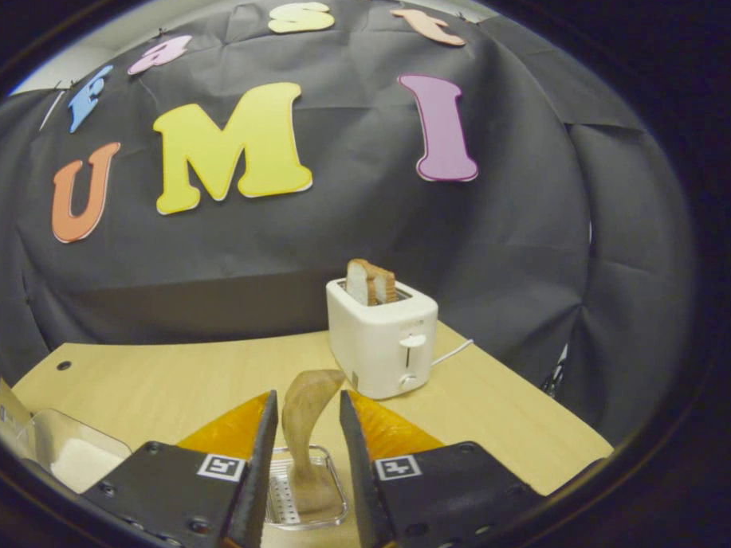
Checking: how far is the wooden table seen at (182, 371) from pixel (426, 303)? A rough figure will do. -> Roughly 460 millimetres.
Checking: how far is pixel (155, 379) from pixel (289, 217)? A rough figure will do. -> Roughly 459 millimetres.
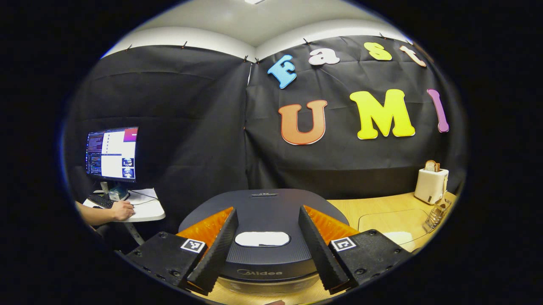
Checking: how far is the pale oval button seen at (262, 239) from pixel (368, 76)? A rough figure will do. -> Roughly 880 millimetres.
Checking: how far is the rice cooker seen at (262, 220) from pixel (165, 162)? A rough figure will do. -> Roughly 794 millimetres.
